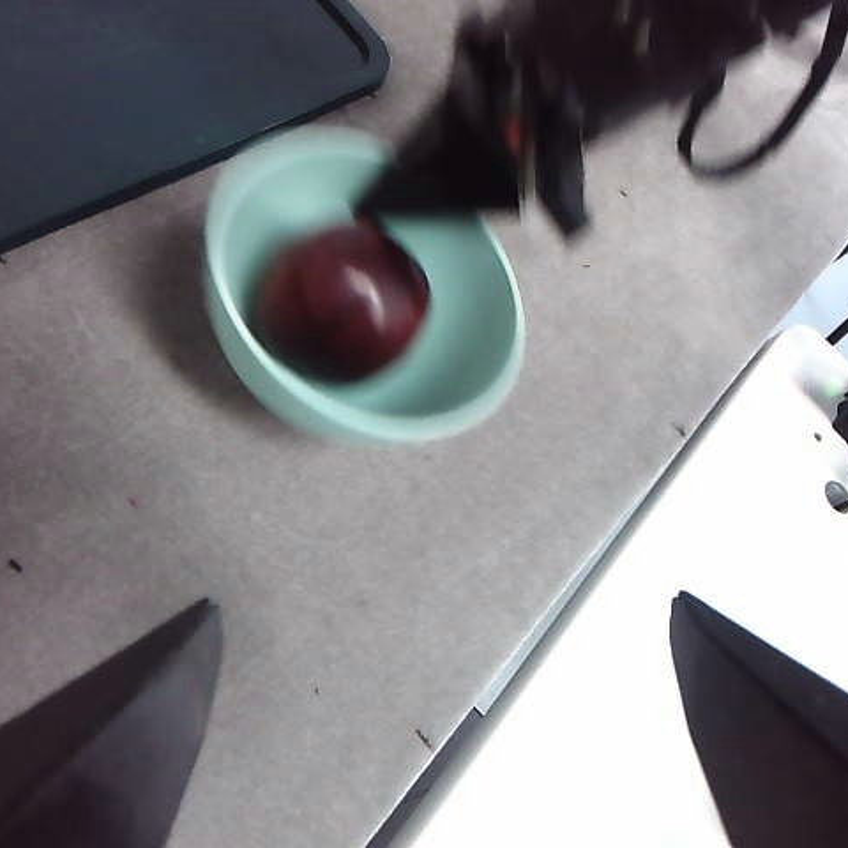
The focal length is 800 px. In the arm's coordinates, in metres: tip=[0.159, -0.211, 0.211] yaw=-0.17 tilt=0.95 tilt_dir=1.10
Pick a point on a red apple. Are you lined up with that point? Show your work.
Red apple: pixel (341, 301)
Spot straight below the gripper: (238, 777)
Error right in the image ≈ 0.007 m
Error up in the image ≈ 0.159 m
Image right, in the arm's axes = (cos(yaw), sin(yaw)) = (cos(-0.17), sin(-0.17)) = (0.986, -0.169)
Image up, in the arm's axes = (-sin(yaw), cos(yaw)) = (0.169, 0.986)
Move = error right × image right + error up × image up = 0.007 × (0.986, -0.169) + 0.159 × (0.169, 0.986) = (0.034, 0.156) m
New position = tip + move = (0.159, -0.211) + (0.034, 0.156) = (0.193, -0.055) m
Length of the move = √(0.034² + 0.156²) = 0.160 m
Lined up (within 0.02 m)? 0.160 ≥ 0.02, so no
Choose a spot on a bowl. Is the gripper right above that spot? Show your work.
Bowl: pixel (295, 186)
Spot straight below the gripper: (238, 777)
Error right in the image ≈ -0.015 m, after correcting for the viewing angle (in raw pixels, the point is right of the landing spot)
Error up in the image ≈ 0.217 m
Image right, in the arm's axes = (cos(yaw), sin(yaw)) = (cos(-0.17), sin(-0.17)) = (0.986, -0.169)
Image up, in the arm's axes = (-sin(yaw), cos(yaw)) = (0.169, 0.986)
Move = error right × image right + error up × image up = -0.015 × (0.986, -0.169) + 0.217 × (0.169, 0.986) = (0.022, 0.216) m
New position = tip + move = (0.159, -0.211) + (0.022, 0.216) = (0.181, 0.005) m
Length of the move = √(0.022² + 0.216²) = 0.217 m
Lined up (within 0.02 m)? 0.217 ≥ 0.02, so no
